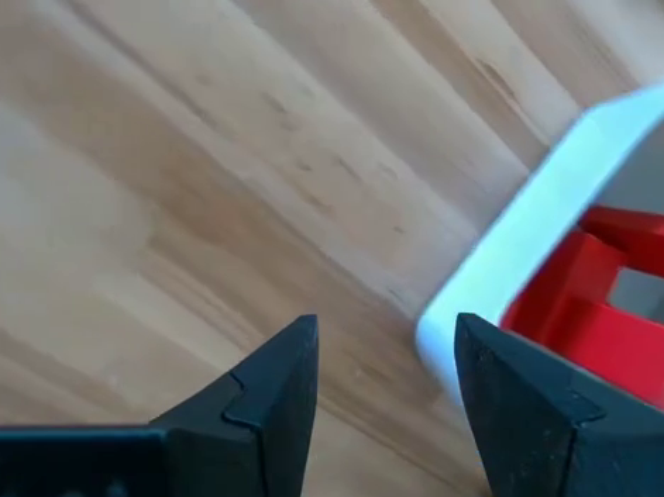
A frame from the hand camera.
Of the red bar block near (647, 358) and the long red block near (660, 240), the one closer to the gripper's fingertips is the red bar block.
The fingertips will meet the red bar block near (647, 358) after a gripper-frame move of 11.0 cm right, 4.8 cm down and 6.2 cm forward.
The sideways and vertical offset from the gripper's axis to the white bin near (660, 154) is 16.8 cm right and 1.8 cm up.
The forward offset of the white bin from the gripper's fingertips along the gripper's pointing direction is 16.9 cm.
